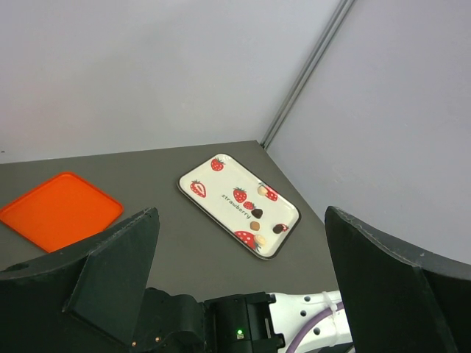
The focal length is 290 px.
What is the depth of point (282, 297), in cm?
33.7
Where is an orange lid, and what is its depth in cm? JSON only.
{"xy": [64, 209], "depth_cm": 65.0}
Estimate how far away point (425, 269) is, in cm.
6.9
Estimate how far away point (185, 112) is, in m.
0.861
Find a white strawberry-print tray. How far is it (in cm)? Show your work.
Location: (236, 198)
Opposite edges: (198, 166), (285, 239)
Size in pixels = √((285 − 198)² + (239 − 166)²) = 114 px
Real size ≈ 35.1 cm
Distance = focal length × real size ÷ size in pixels = 290 × 35.1 ÷ 114 = 89.3 cm
